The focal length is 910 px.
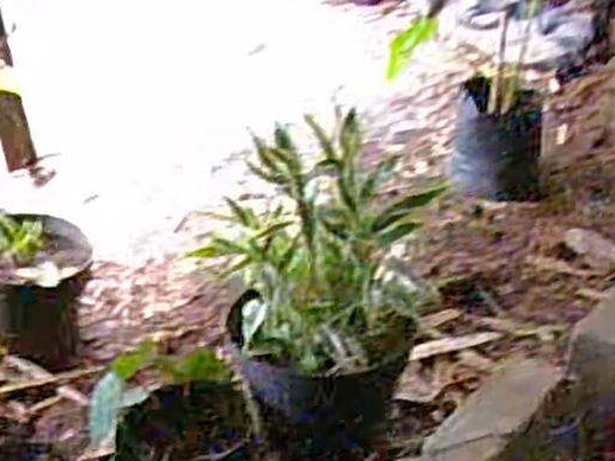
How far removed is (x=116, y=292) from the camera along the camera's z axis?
1.408 meters

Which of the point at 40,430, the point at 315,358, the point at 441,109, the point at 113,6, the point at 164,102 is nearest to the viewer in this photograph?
the point at 315,358

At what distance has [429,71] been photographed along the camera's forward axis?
6.379 feet

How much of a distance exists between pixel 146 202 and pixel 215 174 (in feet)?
0.445

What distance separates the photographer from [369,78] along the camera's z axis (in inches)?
82.44

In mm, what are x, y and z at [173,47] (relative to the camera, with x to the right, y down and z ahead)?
(-367, -493, 2542)

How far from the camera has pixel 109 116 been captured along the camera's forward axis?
229.5cm

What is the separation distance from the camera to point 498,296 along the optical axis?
131.4 cm

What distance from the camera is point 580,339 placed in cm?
107.9

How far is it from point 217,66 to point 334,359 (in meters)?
1.593

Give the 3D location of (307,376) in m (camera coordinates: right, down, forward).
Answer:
(0.000, 0.156, 0.964)

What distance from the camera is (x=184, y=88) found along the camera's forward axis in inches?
93.74

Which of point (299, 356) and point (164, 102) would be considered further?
point (164, 102)

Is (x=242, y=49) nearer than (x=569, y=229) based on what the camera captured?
No

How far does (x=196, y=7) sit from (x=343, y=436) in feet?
6.446

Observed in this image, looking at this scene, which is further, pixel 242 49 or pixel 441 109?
pixel 242 49

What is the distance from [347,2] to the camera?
8.191ft

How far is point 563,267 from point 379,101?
627 millimetres

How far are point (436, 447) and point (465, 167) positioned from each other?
0.788 m

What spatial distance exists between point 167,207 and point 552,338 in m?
0.721

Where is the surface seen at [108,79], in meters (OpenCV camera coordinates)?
(-0.530, -0.396, 2.455)

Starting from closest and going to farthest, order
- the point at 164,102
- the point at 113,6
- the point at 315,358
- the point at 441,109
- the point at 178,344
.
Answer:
the point at 315,358, the point at 178,344, the point at 441,109, the point at 164,102, the point at 113,6

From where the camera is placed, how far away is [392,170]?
1797mm
